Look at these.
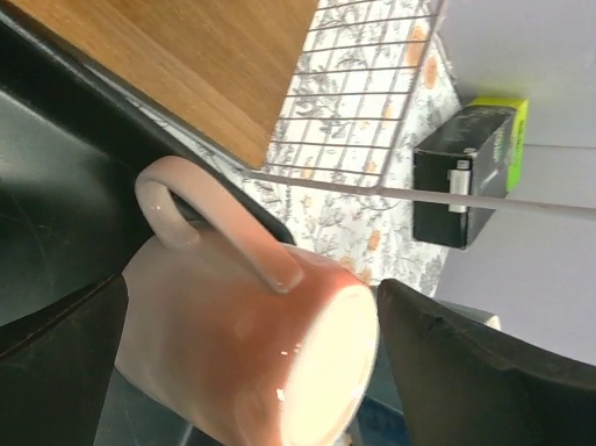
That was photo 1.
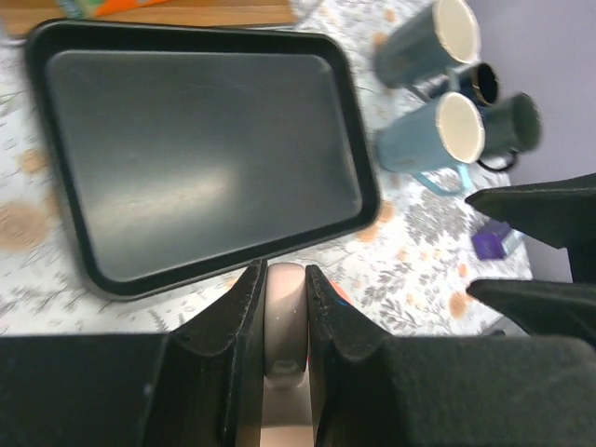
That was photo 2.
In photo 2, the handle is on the right.
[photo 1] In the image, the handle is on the left.
